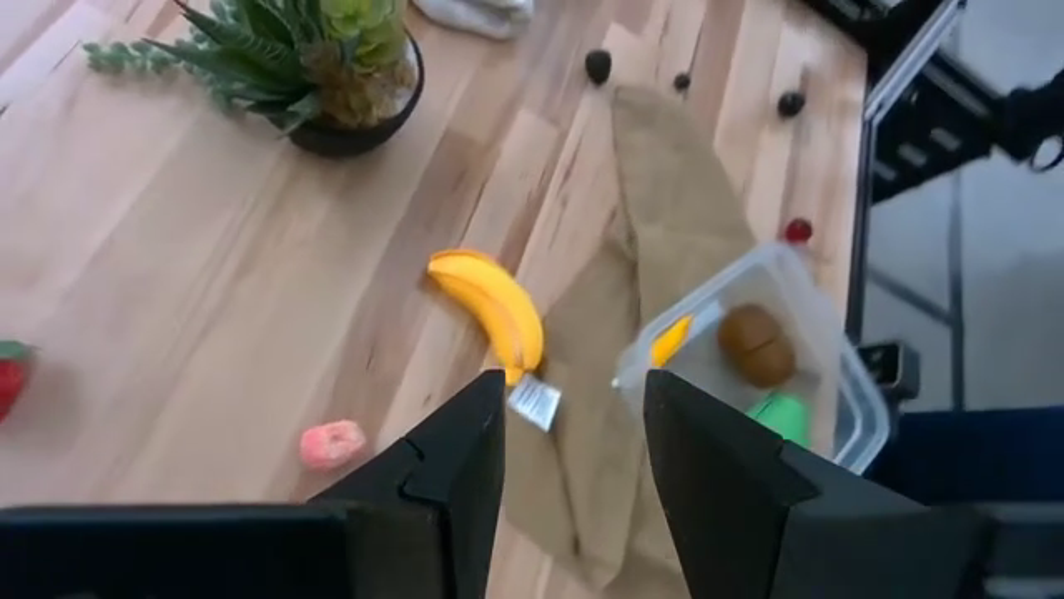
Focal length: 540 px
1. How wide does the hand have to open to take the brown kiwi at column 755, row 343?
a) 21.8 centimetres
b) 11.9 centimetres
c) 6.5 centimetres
c
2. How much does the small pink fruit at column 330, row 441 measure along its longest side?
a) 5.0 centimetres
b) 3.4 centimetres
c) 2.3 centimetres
b
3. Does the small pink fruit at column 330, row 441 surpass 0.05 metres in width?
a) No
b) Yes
a
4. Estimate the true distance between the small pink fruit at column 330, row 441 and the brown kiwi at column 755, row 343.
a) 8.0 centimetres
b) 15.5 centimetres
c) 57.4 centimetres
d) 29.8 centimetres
d
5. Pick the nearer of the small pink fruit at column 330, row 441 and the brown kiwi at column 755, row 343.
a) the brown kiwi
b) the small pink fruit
b
